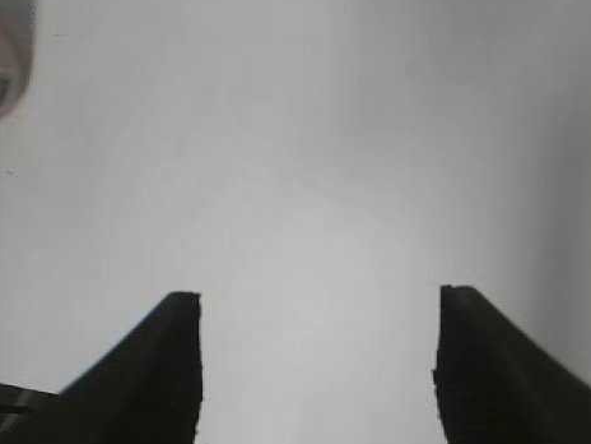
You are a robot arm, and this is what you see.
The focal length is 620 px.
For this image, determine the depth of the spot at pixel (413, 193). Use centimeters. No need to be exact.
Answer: 31 centimeters
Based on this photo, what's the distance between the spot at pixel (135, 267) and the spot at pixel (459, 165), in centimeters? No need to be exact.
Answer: 18 centimeters
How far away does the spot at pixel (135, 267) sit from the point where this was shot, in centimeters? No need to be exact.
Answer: 34 centimeters
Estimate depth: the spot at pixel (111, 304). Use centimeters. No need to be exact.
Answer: 34 centimeters
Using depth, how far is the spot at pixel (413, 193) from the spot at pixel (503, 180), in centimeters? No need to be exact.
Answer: 4 centimeters
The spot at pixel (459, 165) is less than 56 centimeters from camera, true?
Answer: yes
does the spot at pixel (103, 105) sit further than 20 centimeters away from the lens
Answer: yes
